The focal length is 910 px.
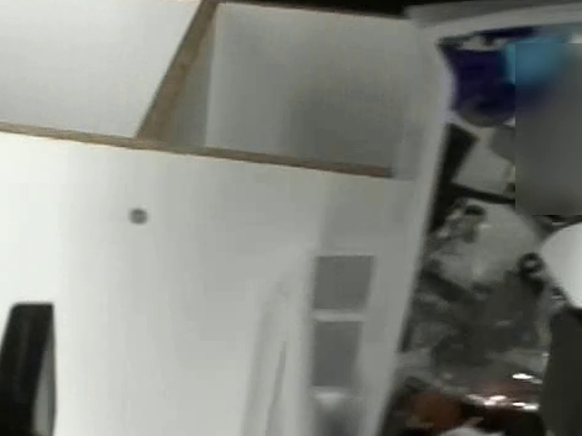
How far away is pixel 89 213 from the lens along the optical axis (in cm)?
41.2

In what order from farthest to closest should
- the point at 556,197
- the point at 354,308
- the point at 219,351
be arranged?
1. the point at 219,351
2. the point at 354,308
3. the point at 556,197

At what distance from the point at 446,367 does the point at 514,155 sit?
0.069m

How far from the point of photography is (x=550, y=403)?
16.8 centimetres

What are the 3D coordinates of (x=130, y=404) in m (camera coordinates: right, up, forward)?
(-0.082, -0.096, 0.458)

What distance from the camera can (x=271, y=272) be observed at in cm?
42.1

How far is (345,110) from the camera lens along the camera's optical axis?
66.2cm

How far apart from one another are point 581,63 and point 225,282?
0.209 meters

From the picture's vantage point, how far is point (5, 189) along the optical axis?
40.7 centimetres

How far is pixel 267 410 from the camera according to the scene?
1.428 feet

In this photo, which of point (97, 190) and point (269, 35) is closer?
point (97, 190)

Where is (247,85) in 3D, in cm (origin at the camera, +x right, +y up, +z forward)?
(-3.2, 9.3, 65.7)

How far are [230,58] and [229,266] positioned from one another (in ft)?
0.861

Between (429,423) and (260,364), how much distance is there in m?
0.152

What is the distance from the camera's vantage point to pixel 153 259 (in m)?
0.422

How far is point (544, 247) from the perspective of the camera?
27.1 centimetres

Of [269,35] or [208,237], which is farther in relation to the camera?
[269,35]

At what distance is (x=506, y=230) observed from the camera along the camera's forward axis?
0.279 m

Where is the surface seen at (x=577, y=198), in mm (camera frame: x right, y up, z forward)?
(78, 5, 273)

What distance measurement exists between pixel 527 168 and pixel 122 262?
21.3 centimetres

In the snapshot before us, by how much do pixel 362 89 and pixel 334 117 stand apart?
2.7 cm

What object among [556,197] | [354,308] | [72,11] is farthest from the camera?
[72,11]

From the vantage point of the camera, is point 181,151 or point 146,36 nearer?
point 181,151
